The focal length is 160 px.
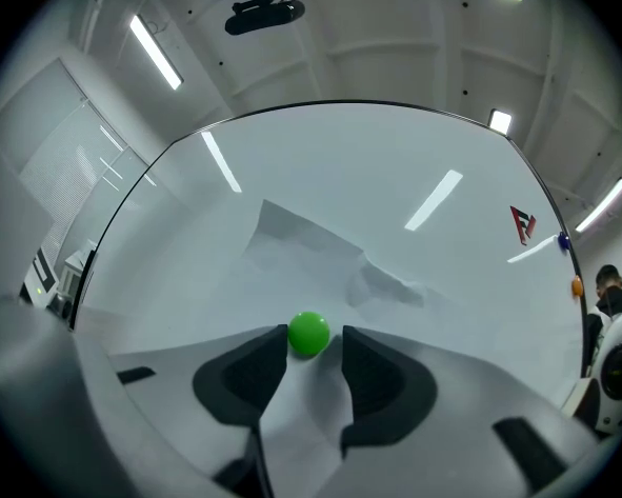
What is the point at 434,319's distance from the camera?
3.73 inches

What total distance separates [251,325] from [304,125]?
33.9 cm

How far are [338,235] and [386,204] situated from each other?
6.1 centimetres

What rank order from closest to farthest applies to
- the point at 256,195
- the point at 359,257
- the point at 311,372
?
the point at 311,372 < the point at 359,257 < the point at 256,195

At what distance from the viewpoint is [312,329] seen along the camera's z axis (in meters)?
0.103

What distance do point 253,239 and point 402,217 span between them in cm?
14.8

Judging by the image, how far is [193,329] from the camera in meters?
0.124

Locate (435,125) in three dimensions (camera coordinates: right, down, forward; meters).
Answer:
(0.243, -0.242, 0.215)

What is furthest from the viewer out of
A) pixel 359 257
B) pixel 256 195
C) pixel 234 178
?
pixel 234 178

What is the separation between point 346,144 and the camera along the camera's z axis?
8.21 inches

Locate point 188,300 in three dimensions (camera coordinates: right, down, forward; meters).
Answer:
(-0.127, 0.054, 0.138)

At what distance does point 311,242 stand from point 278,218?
1.85 inches

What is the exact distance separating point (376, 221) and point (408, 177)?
0.270 ft

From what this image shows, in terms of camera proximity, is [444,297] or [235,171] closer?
[444,297]

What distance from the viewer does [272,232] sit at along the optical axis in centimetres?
15.2

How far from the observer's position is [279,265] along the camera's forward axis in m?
0.135

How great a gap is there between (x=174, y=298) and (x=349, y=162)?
26.7 centimetres

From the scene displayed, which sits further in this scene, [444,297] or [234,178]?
[234,178]

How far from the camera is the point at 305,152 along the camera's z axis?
0.706 feet

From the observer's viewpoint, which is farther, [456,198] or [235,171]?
[235,171]

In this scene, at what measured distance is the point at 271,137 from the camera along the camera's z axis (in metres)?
0.265

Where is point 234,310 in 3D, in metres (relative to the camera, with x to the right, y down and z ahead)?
(-0.067, 0.053, 0.126)

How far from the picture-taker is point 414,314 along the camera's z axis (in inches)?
4.45
